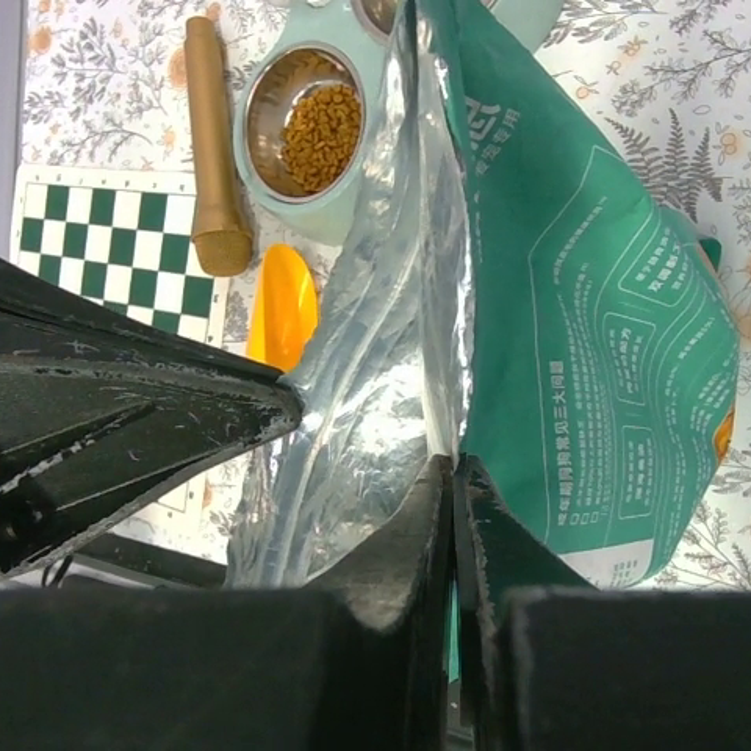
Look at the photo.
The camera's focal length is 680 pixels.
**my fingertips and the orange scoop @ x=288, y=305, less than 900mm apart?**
yes

